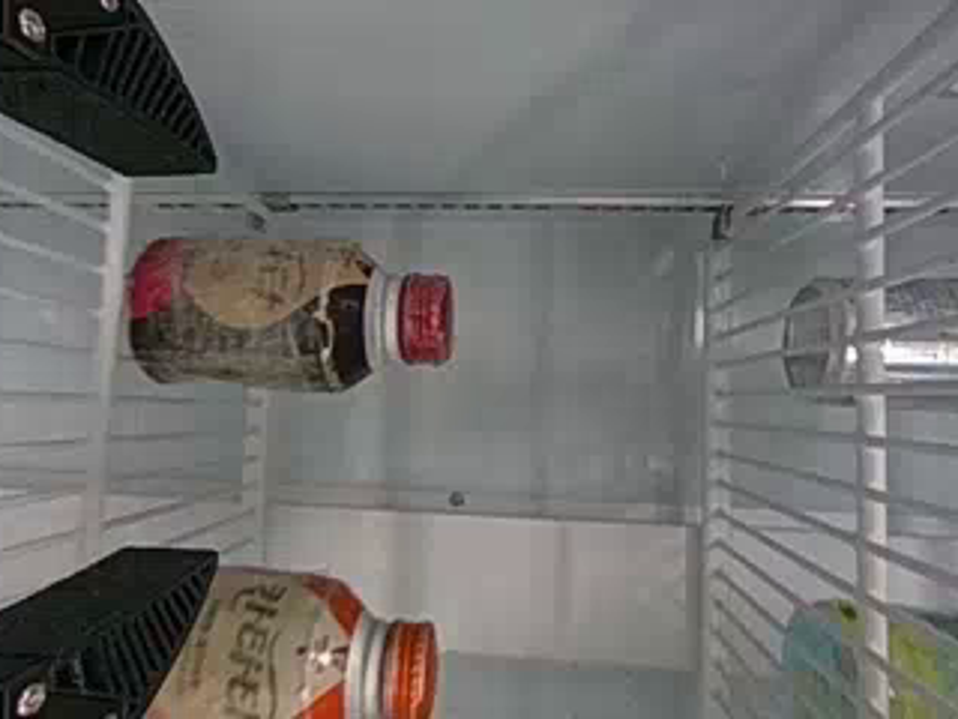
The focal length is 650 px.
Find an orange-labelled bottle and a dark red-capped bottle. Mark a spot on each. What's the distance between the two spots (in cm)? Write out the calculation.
Orange-labelled bottle: pixel (267, 648), depth ~ 24.1 cm
Dark red-capped bottle: pixel (252, 313), depth ~ 24.8 cm
Difference across the image ~ 12.6 cm
Depth difference = 24.8 - 24.1 = 0.7 cm
Distance = sqrt(difference across the image**2 + depth difference**2) = sqrt(12.6**2 + 0.7**2) = 12.6 cm
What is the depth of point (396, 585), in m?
0.399
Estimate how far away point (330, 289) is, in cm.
25.0
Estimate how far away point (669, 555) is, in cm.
38.5
